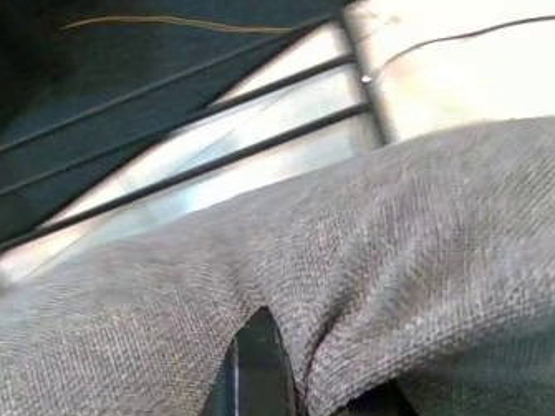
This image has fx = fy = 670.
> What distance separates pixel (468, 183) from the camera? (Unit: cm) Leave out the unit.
10.5
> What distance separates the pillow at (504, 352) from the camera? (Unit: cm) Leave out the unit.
8.8
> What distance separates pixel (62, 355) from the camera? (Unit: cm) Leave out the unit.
10.3
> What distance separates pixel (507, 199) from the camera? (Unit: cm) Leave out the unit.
9.9
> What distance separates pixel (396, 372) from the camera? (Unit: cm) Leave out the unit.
8.3
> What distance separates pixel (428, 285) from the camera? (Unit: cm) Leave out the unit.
9.0
